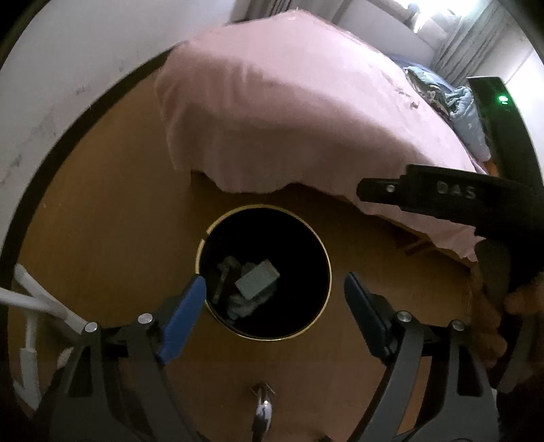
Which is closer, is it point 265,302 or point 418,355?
point 418,355

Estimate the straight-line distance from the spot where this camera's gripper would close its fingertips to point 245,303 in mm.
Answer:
326

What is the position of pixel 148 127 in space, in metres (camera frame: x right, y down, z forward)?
(-0.462, -0.349, 0.625)

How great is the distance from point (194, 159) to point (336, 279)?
0.474 metres

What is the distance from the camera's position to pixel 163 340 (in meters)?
0.067

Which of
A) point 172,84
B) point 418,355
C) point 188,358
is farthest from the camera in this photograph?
point 188,358

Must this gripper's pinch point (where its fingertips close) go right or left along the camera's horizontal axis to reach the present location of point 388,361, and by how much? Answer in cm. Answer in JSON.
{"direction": "right", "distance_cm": 4.5}

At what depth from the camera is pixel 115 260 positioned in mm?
426

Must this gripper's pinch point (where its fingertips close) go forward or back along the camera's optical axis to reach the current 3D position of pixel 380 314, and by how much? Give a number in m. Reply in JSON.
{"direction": "back", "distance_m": 0.051}

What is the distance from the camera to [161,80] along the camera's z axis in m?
0.284

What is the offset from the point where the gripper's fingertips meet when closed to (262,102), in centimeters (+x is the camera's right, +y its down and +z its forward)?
(-1.5, -21.8, 15.8)

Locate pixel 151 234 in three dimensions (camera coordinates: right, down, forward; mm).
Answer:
(-318, 35, 487)

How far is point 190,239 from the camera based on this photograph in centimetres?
51.4

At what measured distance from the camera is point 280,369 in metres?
0.434

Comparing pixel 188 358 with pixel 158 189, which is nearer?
pixel 188 358

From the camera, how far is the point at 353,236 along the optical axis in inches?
24.76

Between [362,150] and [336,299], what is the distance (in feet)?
1.370

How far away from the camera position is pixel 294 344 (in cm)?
47.4

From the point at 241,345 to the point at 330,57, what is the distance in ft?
2.561

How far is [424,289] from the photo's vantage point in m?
0.648

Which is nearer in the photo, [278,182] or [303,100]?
[303,100]

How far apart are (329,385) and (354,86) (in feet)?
2.470

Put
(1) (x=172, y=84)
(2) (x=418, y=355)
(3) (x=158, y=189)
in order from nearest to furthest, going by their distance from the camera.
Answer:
(2) (x=418, y=355) → (1) (x=172, y=84) → (3) (x=158, y=189)

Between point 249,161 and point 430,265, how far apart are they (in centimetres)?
87.7

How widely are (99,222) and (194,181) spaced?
1.043 ft

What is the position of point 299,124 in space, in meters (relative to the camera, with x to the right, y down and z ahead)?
(0.042, -0.150, 0.301)

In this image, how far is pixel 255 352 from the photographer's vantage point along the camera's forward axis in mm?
441
